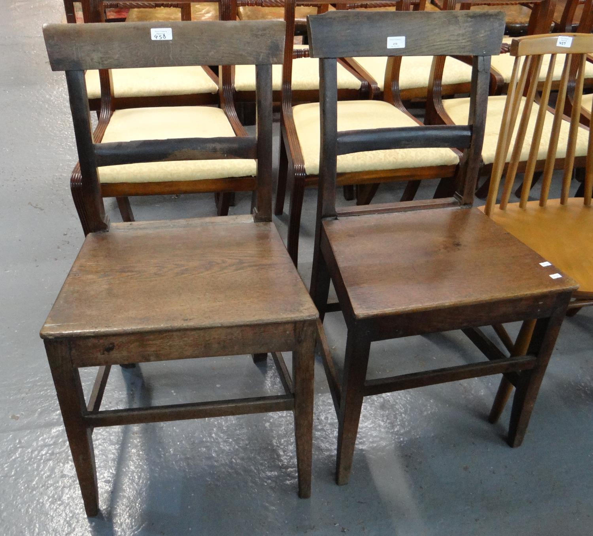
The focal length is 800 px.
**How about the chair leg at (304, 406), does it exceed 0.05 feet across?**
Yes.

